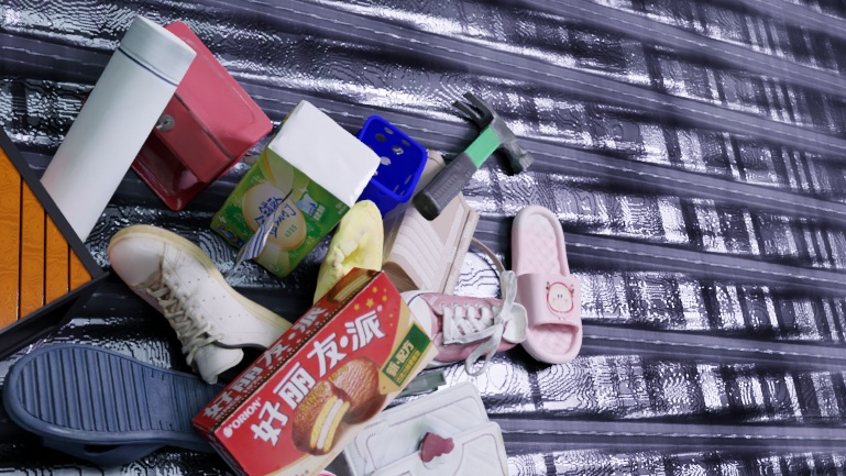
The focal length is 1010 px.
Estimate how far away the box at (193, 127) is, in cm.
107.2
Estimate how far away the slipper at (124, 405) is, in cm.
96.6
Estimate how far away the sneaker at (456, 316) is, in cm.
115.7
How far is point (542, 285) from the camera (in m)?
1.278
